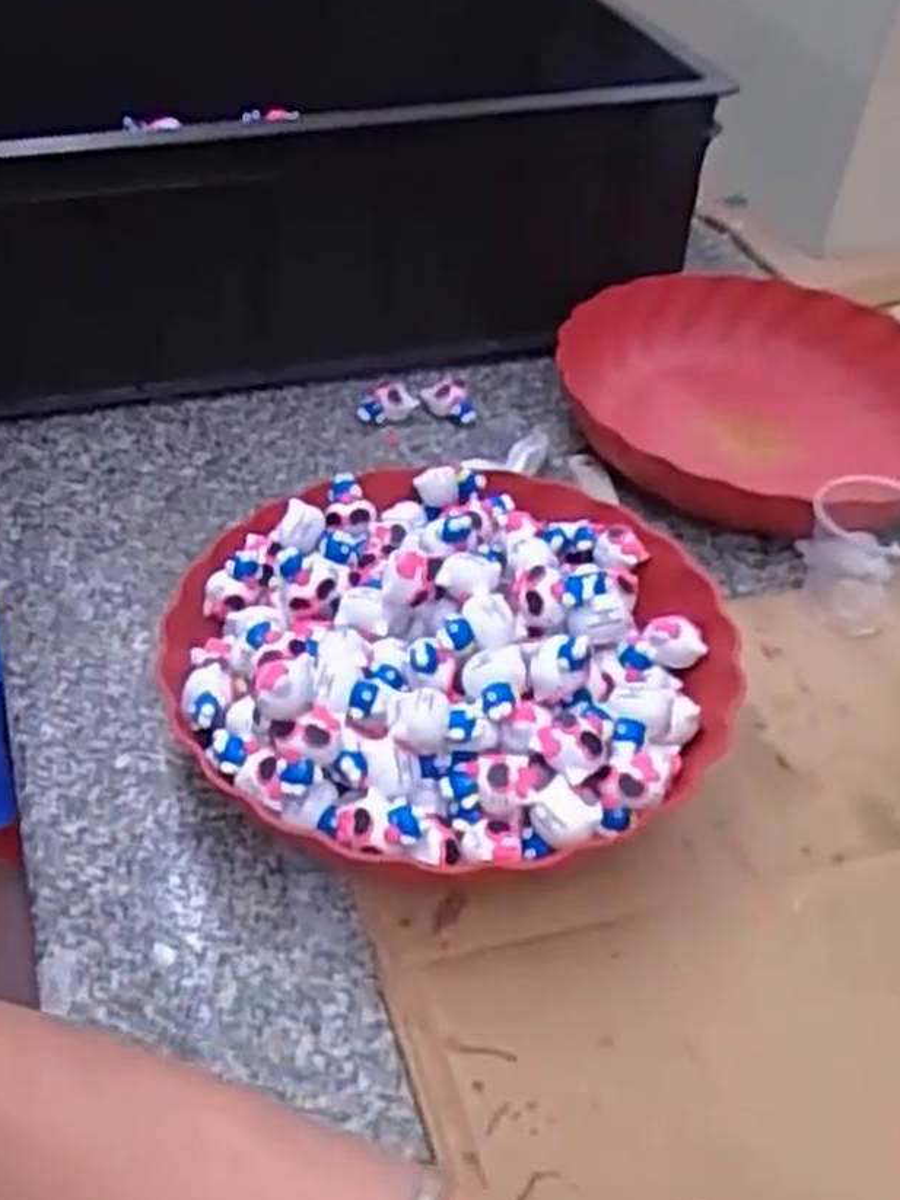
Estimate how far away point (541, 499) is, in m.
0.470
